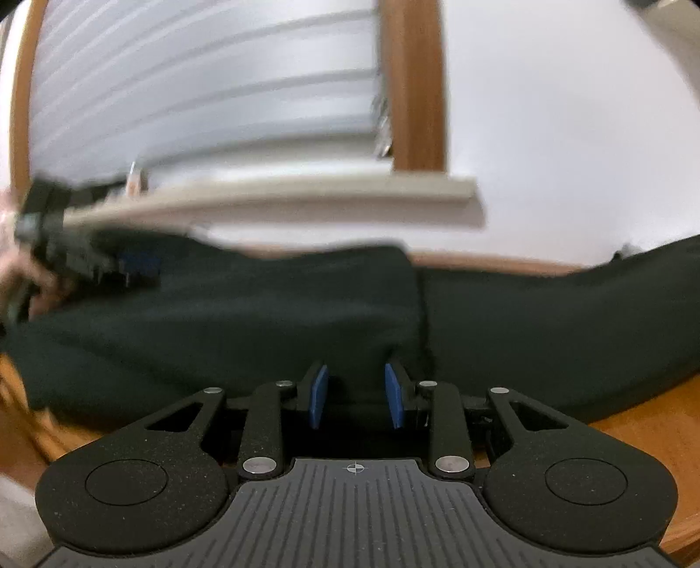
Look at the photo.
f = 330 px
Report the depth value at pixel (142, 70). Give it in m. 0.417 m.
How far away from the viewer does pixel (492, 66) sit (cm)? 30.7 cm.
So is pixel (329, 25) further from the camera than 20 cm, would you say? Yes.
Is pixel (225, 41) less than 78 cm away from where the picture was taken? Yes.
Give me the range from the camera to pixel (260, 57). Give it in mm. 393 mm.
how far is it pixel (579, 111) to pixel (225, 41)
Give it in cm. 55.3 cm.
